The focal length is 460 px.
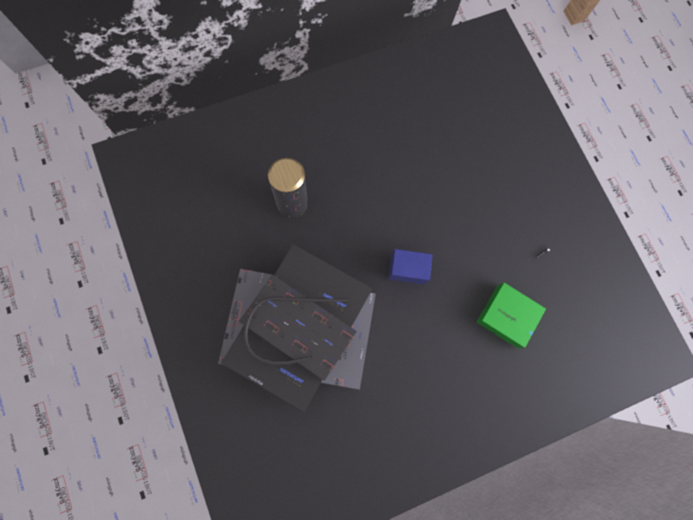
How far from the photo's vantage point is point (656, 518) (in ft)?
2.173

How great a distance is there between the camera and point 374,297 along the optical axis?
746 mm

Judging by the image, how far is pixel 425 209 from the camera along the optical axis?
81.3 centimetres

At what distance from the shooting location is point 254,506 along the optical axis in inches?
27.51

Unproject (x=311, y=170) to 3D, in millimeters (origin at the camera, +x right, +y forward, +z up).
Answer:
(-62, 818, 158)

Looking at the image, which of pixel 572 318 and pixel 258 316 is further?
pixel 572 318

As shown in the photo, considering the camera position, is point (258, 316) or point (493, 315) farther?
point (493, 315)

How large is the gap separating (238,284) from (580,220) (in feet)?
1.983

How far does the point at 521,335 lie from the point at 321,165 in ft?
1.453

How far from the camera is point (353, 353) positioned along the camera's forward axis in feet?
2.382

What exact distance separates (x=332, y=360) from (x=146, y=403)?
43.82 inches

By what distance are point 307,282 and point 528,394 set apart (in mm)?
404

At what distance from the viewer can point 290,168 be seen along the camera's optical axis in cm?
67.5

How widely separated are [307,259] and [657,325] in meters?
0.603

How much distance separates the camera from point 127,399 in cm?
153.6

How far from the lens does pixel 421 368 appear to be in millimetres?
754

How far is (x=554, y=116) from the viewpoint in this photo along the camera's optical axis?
86.4cm

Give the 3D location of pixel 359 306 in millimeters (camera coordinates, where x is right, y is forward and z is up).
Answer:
(21, 727, -73)

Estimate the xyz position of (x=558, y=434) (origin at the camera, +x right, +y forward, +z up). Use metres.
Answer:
(0.340, 0.742, -0.280)

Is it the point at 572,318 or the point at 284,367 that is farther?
the point at 572,318

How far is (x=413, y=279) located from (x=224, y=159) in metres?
0.390
